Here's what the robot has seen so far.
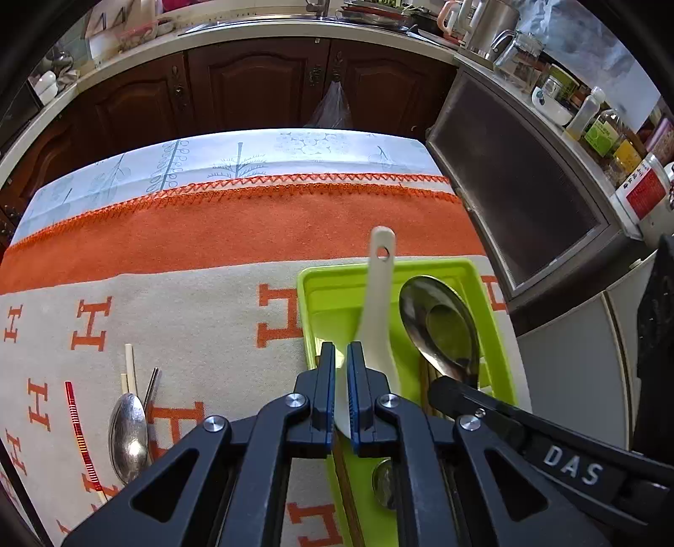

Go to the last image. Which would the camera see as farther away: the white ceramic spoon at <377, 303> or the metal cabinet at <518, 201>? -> The metal cabinet, I'd say.
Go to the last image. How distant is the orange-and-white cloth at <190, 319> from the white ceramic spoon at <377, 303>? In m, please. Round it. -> roughly 0.12 meters
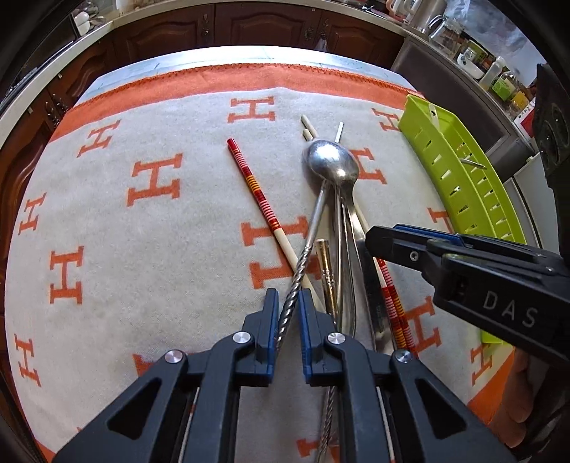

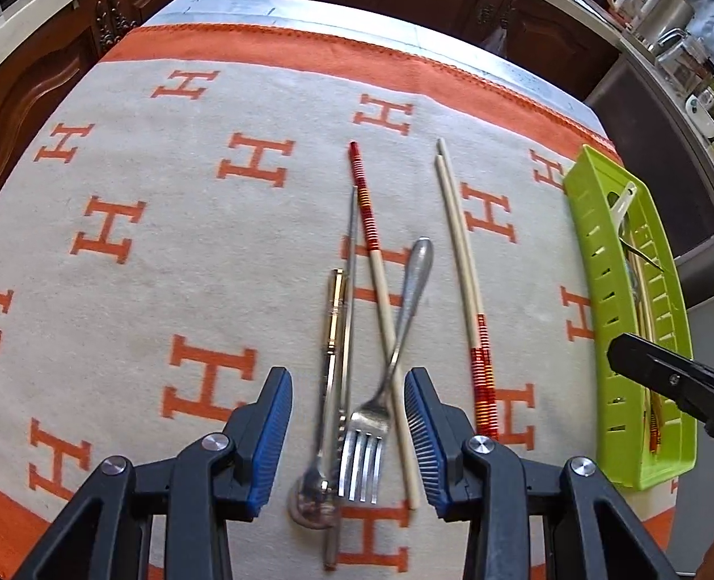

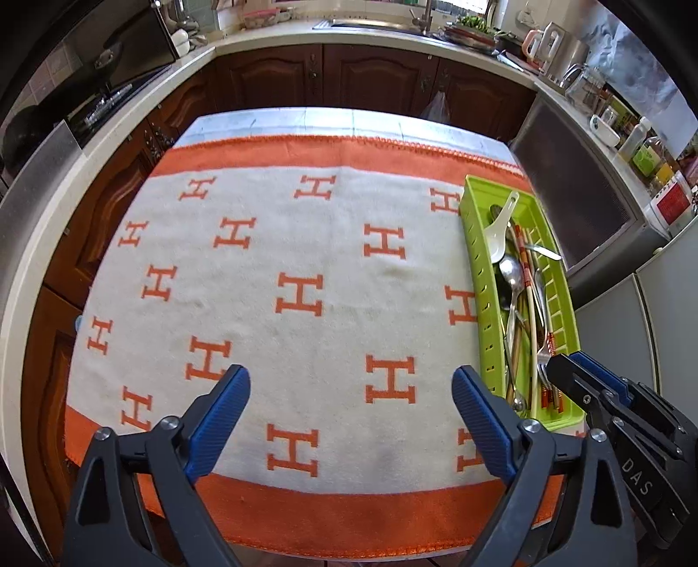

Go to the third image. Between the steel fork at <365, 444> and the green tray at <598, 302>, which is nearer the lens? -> The steel fork is nearer.
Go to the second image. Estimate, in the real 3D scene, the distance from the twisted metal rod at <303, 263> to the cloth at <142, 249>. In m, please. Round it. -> Around 0.11 meters, point to point.
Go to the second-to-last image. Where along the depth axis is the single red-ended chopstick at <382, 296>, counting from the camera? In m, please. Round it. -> Estimated at 0.20 meters.
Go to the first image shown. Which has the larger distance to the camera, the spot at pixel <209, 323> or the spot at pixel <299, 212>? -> The spot at pixel <299, 212>, it's more distant.
